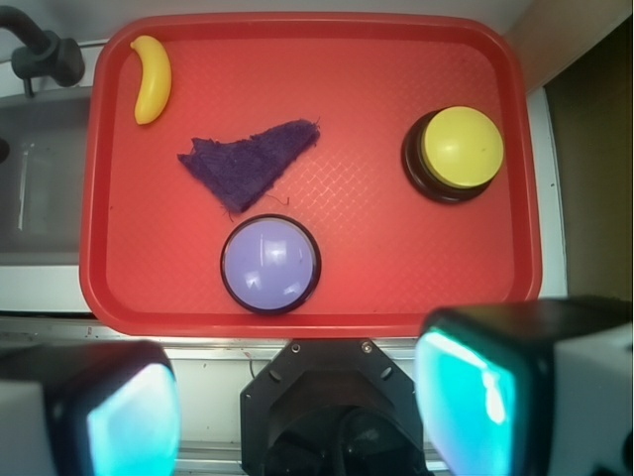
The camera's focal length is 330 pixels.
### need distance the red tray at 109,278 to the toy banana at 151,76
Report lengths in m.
0.185 m.

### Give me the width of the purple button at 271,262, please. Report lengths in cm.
7.9 cm.

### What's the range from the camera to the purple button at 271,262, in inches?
10.0 in.

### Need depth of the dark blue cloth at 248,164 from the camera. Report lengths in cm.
27.9 cm.

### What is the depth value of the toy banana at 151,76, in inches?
11.3 in.

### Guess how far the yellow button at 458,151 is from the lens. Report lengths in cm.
26.5 cm.

